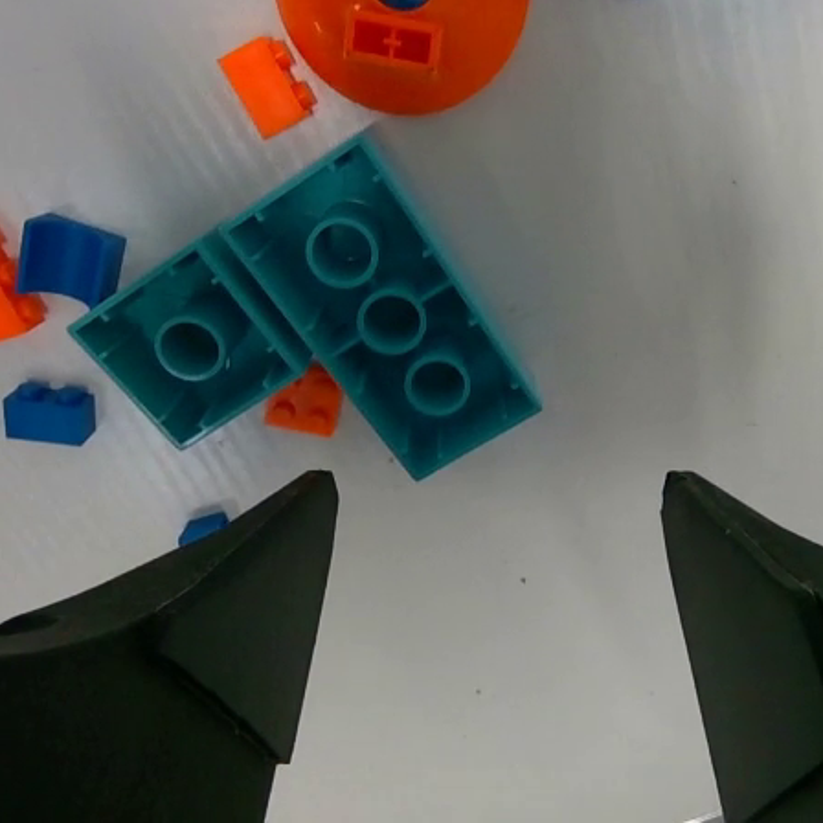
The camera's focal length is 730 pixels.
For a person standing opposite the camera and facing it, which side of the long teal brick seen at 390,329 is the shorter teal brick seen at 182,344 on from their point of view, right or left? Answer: Right.
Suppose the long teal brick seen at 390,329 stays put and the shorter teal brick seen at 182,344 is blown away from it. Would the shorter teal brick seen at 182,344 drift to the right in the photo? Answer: No.
